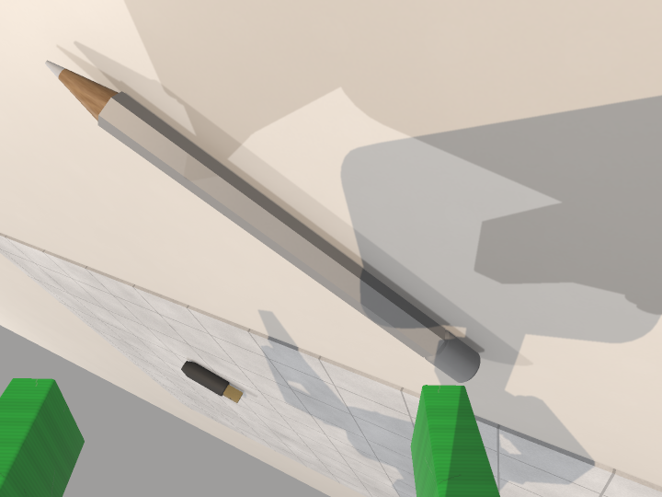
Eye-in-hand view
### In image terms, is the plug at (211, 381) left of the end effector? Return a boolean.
true

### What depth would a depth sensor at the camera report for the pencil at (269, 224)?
5.6 inches

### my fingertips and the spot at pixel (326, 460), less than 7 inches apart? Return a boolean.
false

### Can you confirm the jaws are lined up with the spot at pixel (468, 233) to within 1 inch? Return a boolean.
false

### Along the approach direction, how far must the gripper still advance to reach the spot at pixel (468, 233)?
1.3 inches

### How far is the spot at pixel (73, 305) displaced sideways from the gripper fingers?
left by 7.6 inches

